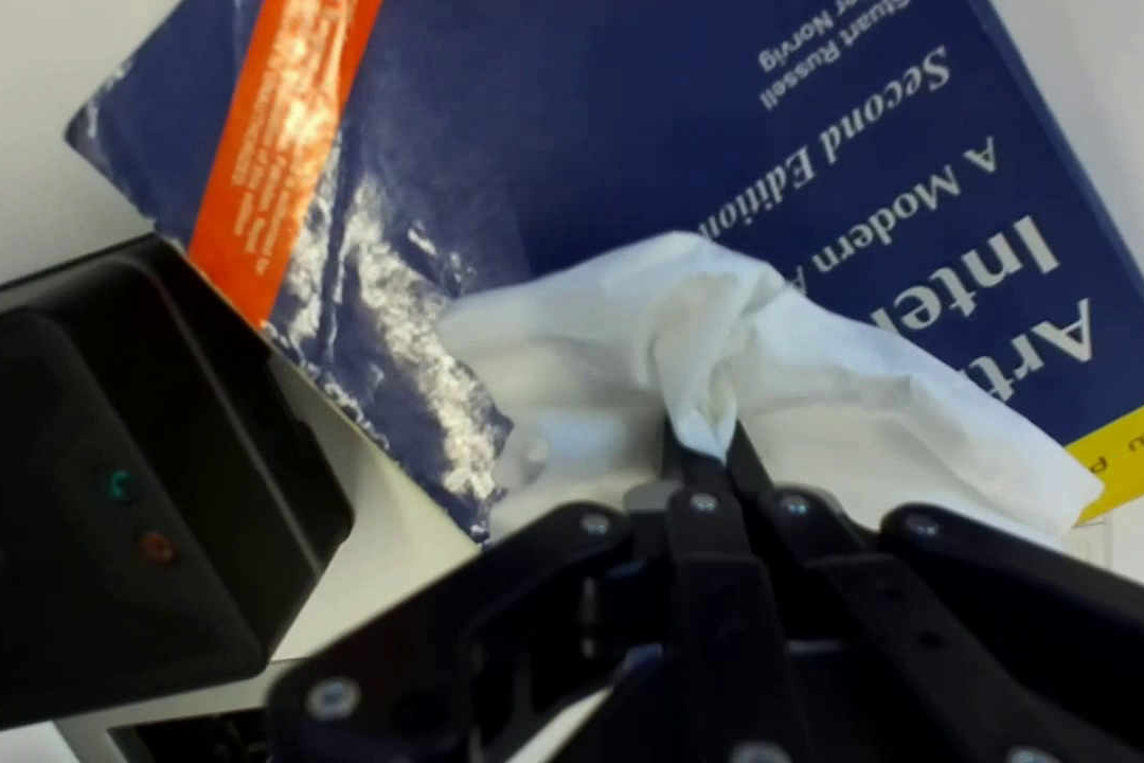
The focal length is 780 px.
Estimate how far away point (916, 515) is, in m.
0.122
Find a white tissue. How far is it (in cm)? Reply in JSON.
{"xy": [674, 330], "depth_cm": 15.2}
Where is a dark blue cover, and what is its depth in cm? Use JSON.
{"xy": [570, 125], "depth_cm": 18.0}
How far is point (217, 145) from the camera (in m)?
0.183
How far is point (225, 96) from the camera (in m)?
0.179
